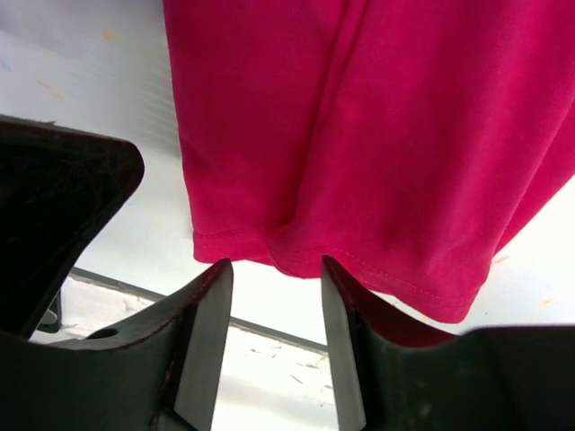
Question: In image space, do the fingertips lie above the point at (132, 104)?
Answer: no

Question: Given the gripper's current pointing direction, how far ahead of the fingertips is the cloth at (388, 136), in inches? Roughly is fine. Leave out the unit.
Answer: 1

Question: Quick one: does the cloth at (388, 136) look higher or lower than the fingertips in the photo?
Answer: higher

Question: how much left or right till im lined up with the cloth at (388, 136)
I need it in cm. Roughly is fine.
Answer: 4 right

